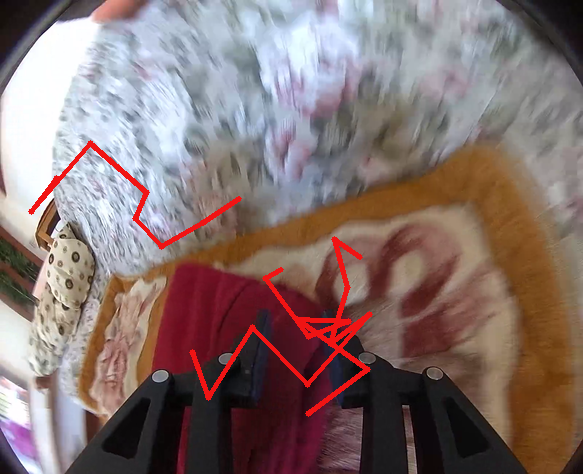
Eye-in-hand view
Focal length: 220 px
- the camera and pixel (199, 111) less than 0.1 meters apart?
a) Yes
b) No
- b) No
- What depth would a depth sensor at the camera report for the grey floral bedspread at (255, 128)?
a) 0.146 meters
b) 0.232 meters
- b) 0.232 meters
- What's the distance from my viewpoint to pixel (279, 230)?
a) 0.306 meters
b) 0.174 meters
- a) 0.306 meters
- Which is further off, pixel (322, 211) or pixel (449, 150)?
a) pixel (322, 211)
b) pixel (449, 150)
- a) pixel (322, 211)
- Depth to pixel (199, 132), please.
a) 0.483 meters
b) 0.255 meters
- b) 0.255 meters
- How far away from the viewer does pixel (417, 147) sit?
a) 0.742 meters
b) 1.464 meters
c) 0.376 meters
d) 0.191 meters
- d) 0.191 meters
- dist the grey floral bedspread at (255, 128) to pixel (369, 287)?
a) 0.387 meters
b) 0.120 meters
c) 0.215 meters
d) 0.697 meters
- c) 0.215 meters
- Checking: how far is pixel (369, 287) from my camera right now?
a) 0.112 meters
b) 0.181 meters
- b) 0.181 meters
